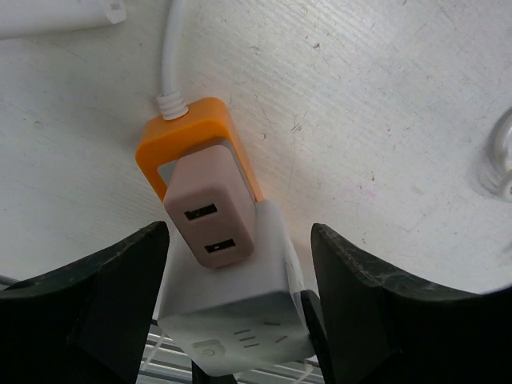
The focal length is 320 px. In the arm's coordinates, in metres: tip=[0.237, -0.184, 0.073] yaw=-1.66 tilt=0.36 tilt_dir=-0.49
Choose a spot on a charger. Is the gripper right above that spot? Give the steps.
Charger: at (234, 316)
Where the gripper would land: (238, 230)
Error right in the picture ≈ -0.006 m
Error up in the picture ≈ -0.019 m
Picture right, in the arm's axes = (cos(yaw), sin(yaw)) = (cos(-1.66), sin(-1.66)) = (-0.089, -0.996)
Picture up, in the arm's axes = (-sin(yaw), cos(yaw)) = (0.996, -0.089)
Move = error right * picture right + error up * picture up = -0.006 * (-0.089, -0.996) + (-0.019) * (0.996, -0.089) = (-0.018, 0.008) m
Goal = tip + move = (0.237, -0.184) + (-0.018, 0.008) = (0.219, -0.176) m
Distance to move = sqrt((-0.018)^2 + 0.008^2) = 0.01970 m
Lined up (within 0.02 m)? 0.01970 < 0.02, so yes
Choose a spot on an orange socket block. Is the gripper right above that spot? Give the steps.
Orange socket block: at (166, 140)
Where the gripper would land: (238, 230)
Error right in the picture ≈ -0.031 m
Error up in the picture ≈ 0.038 m
Picture right, in the arm's axes = (cos(yaw), sin(yaw)) = (cos(-1.66), sin(-1.66)) = (-0.089, -0.996)
Picture up, in the arm's axes = (-sin(yaw), cos(yaw)) = (0.996, -0.089)
Move = error right * picture right + error up * picture up = -0.031 * (-0.089, -0.996) + 0.038 * (0.996, -0.089) = (0.041, 0.027) m
Goal = tip + move = (0.237, -0.184) + (0.041, 0.027) = (0.278, -0.157) m
Distance to move = sqrt(0.041^2 + 0.027^2) = 0.049 m
Lined up (within 0.02 m)? 0.049 >= 0.02, so no
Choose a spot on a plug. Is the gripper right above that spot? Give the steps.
Plug: at (209, 203)
Where the gripper would land: (238, 230)
Error right in the picture ≈ -0.013 m
Error up in the picture ≈ 0.029 m
Picture right, in the arm's axes = (cos(yaw), sin(yaw)) = (cos(-1.66), sin(-1.66)) = (-0.089, -0.996)
Picture up, in the arm's axes = (-sin(yaw), cos(yaw)) = (0.996, -0.089)
Move = error right * picture right + error up * picture up = -0.013 * (-0.089, -0.996) + 0.029 * (0.996, -0.089) = (0.030, 0.010) m
Goal = tip + move = (0.237, -0.184) + (0.030, 0.010) = (0.267, -0.174) m
Distance to move = sqrt(0.030^2 + 0.010^2) = 0.032 m
Lined up (within 0.02 m)? 0.032 >= 0.02, so no
